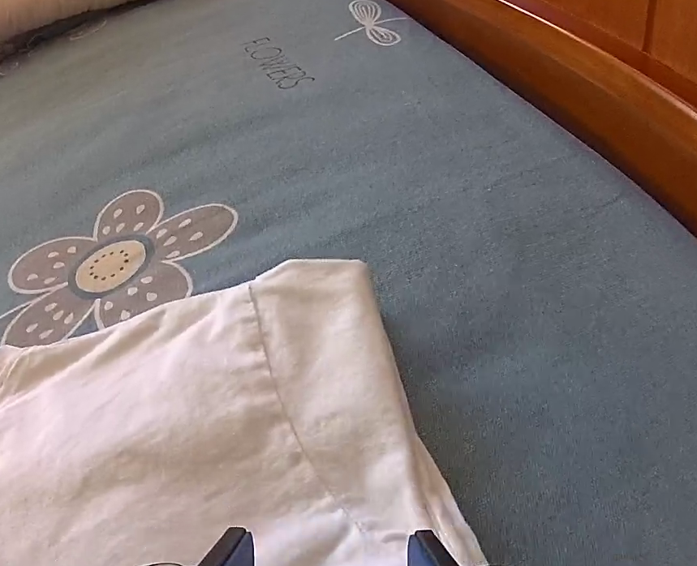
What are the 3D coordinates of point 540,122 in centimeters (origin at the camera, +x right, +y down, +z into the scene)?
(12.8, -11.2, 38.6)

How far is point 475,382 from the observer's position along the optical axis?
0.803 feet

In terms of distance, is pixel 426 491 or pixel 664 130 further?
pixel 664 130

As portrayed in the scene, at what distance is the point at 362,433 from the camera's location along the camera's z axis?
209 mm

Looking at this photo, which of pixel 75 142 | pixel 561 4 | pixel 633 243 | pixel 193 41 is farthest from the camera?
pixel 193 41

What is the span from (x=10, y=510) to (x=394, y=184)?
0.26 metres

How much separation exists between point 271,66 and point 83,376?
343 mm

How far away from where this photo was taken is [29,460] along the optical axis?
22.5 centimetres

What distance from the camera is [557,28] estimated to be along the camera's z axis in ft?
1.15

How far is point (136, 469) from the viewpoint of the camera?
21.3 centimetres

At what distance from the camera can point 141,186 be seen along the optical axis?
0.40 metres

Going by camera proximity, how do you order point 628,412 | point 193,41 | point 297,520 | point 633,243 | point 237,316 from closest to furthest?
point 297,520
point 628,412
point 237,316
point 633,243
point 193,41

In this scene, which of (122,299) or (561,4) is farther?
(561,4)

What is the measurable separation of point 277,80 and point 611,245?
0.30 metres

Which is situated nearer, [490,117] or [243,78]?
[490,117]

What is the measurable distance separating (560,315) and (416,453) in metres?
0.11

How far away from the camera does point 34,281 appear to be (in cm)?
34.4

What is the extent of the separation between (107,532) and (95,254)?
20.2 cm

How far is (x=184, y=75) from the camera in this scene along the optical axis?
1.715 feet

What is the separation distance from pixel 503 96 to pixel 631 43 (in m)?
0.11

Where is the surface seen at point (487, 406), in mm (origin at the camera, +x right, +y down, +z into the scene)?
(56, 49, 236)

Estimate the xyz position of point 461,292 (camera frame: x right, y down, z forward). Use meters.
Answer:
(0.053, 0.004, 0.282)

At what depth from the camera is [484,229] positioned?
312 mm
